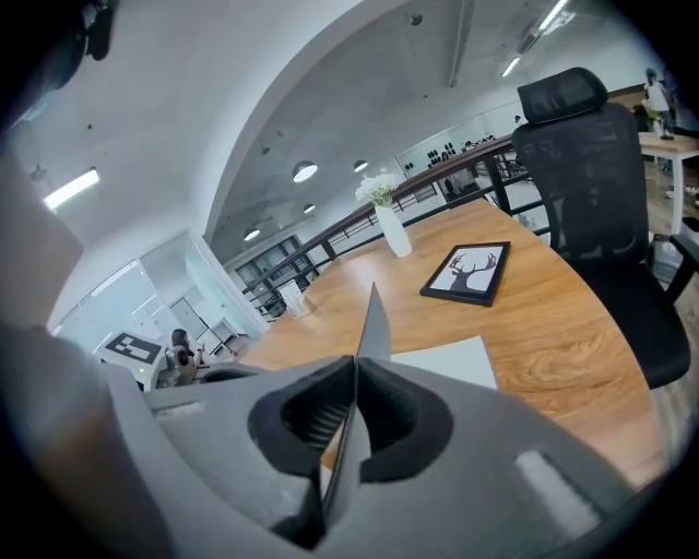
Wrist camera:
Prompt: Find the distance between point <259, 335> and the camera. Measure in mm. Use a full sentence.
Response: From the lens, point <259, 335> is about 2750 mm away.

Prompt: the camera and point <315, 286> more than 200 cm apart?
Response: no

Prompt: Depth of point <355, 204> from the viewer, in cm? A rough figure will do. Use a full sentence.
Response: From where the picture was taken, point <355, 204> is about 631 cm away.

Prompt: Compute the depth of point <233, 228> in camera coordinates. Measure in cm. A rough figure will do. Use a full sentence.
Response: The estimated depth of point <233, 228> from the camera is 448 cm.

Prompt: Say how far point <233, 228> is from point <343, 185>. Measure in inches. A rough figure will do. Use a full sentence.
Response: The direct distance between point <233, 228> and point <343, 185> works out to 171 in.

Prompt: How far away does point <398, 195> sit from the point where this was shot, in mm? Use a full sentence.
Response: Point <398, 195> appears at a camera distance of 940 mm.

